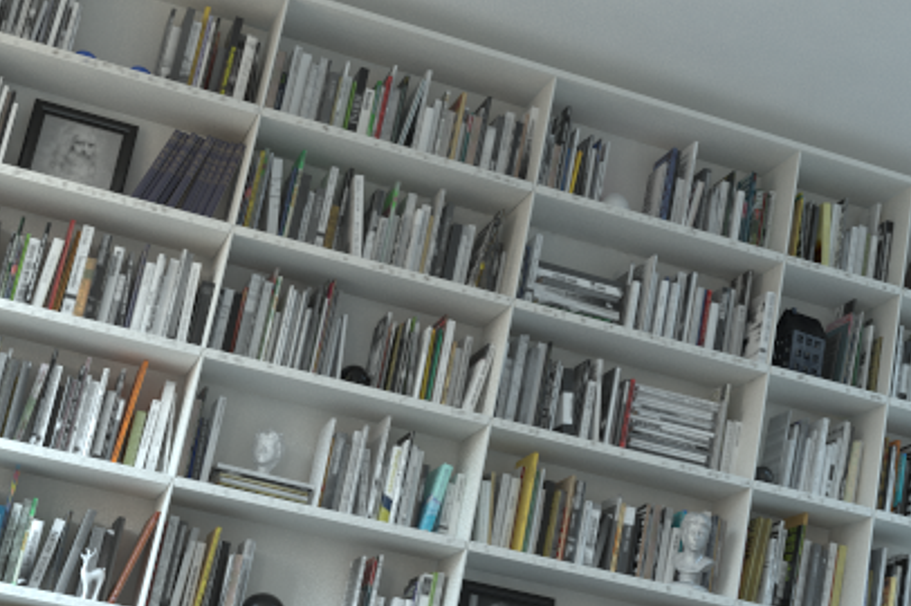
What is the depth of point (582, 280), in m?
6.21
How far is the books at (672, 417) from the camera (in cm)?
622.0
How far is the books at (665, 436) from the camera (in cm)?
620.7
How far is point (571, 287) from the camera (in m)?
6.19
